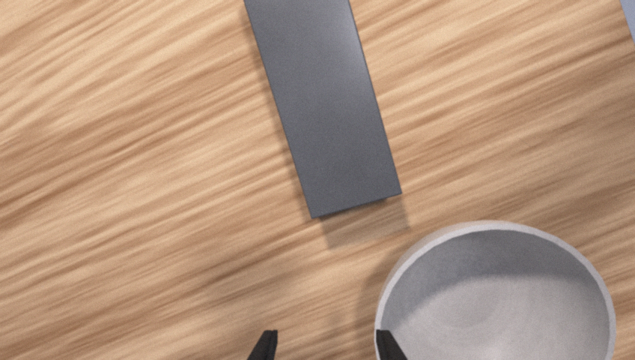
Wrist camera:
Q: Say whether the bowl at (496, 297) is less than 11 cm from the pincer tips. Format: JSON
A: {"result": false}
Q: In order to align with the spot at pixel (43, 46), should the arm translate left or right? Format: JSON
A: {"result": "left"}
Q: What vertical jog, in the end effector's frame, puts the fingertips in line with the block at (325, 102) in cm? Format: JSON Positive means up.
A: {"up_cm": 9.1}
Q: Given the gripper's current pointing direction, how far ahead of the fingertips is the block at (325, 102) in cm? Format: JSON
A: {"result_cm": 6.7}
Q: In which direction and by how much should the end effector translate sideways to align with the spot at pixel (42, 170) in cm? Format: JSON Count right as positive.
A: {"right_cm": -19.0}
